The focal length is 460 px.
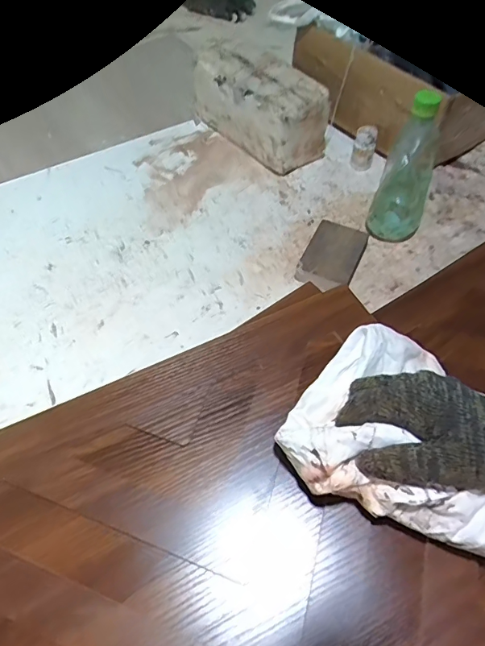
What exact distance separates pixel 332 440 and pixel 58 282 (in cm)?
44.4

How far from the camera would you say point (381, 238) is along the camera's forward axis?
64.3 cm

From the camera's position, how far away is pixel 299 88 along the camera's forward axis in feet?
2.29

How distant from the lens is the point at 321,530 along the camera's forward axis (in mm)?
347

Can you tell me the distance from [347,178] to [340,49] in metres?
0.20

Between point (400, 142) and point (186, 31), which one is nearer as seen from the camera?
point (400, 142)

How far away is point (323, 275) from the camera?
583mm

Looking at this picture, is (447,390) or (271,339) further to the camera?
(271,339)

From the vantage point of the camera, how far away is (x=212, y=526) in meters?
0.35

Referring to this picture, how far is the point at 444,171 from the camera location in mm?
751

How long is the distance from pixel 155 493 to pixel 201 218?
432 mm

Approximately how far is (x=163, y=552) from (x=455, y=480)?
0.706 feet

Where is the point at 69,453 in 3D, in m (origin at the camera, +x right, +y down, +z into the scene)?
(-0.145, 0.109, 0.383)

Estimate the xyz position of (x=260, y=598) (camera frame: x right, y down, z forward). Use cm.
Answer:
(1.3, 19.4, 32.1)

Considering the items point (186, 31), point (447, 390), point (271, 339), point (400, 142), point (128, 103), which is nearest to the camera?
point (447, 390)

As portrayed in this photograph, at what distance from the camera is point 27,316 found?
0.58m

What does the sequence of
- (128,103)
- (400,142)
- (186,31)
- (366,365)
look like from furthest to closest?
(186,31), (128,103), (400,142), (366,365)

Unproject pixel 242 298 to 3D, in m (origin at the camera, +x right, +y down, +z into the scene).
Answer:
(0.001, -0.032, 0.599)

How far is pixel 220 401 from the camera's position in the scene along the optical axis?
41.0 centimetres

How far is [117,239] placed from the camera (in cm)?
66.0

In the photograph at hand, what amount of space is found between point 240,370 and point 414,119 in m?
0.37

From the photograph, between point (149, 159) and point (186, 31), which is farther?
point (186, 31)

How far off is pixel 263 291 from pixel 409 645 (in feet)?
1.31
